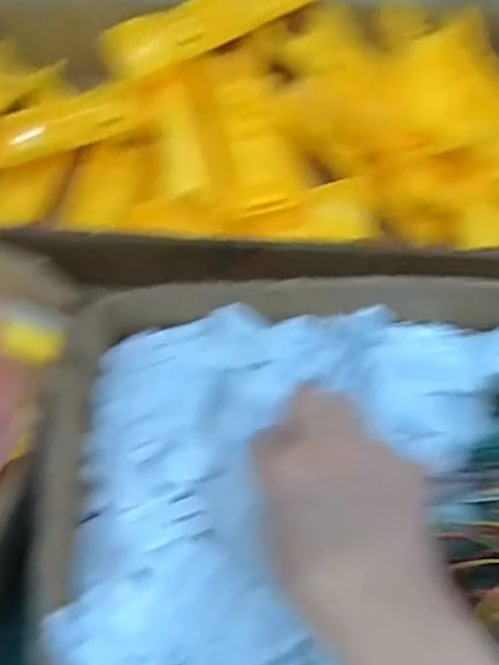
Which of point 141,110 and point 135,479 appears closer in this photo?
point 135,479

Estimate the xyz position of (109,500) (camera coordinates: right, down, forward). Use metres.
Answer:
(-0.079, 0.095, 0.342)

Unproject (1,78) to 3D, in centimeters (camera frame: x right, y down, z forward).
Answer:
(-18.9, -19.3, 47.1)

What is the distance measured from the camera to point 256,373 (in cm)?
35.5

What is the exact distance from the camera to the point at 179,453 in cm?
34.1

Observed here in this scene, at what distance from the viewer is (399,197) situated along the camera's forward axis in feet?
1.347

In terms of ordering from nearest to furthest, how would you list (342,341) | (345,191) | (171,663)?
(171,663) → (342,341) → (345,191)

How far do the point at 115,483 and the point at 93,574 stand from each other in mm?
50

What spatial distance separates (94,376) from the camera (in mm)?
370

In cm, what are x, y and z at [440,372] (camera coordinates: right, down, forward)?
(11.0, 2.3, 34.8)

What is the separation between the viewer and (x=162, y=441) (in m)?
0.345

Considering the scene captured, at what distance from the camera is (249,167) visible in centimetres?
42.1

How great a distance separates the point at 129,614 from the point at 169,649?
0.028 meters

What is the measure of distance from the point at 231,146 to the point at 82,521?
26.4 cm

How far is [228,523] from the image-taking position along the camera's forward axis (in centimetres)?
32.3

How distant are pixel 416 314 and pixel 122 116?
256mm

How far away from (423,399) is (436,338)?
0.044 m

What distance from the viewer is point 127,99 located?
1.482 ft

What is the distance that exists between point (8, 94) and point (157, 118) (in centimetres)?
12.4

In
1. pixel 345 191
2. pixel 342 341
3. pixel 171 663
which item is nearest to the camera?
pixel 171 663

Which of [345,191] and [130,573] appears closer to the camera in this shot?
[130,573]

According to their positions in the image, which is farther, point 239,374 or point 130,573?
point 239,374

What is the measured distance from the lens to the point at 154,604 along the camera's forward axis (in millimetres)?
315
